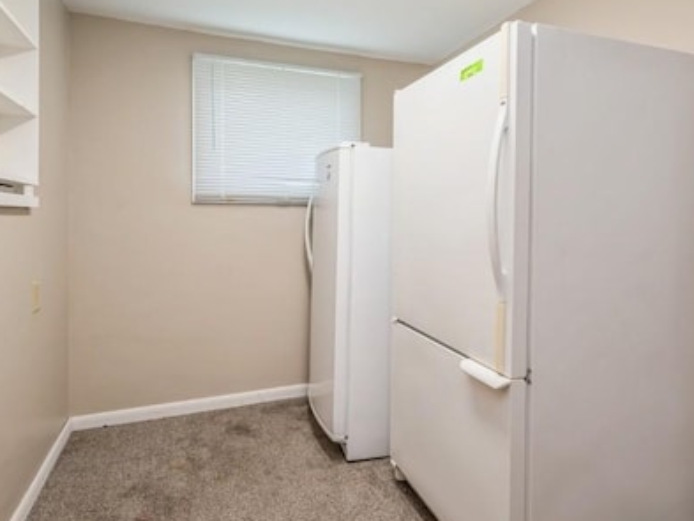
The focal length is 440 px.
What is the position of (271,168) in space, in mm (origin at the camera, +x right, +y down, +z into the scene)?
(-503, -625, 2903)

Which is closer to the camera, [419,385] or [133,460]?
[419,385]

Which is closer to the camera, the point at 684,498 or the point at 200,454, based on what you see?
the point at 684,498

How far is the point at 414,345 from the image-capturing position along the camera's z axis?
6.23 feet

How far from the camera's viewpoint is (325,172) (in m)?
2.48

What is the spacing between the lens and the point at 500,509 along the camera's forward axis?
1399mm

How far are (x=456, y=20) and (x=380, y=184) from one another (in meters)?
1.16

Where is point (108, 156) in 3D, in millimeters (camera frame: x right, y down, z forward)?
(-1407, -629, 2590)

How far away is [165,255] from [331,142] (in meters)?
1.31

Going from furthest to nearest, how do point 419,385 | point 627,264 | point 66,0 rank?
1. point 66,0
2. point 419,385
3. point 627,264

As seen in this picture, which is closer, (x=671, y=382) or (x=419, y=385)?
(x=671, y=382)

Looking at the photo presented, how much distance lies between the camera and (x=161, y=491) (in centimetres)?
212

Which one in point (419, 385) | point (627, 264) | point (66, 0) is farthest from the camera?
point (66, 0)

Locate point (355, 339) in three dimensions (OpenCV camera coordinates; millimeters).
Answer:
(49, 394, 2328)

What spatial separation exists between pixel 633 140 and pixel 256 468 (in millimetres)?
2155

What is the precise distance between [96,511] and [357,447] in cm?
116

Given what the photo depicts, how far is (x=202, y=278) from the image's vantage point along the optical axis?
112 inches

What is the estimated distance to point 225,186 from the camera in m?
2.83

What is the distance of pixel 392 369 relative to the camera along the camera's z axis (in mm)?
2115

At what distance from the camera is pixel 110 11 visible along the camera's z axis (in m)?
2.43

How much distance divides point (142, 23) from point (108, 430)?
7.88 ft

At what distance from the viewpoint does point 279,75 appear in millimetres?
2834

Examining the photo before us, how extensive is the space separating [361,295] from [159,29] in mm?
2035
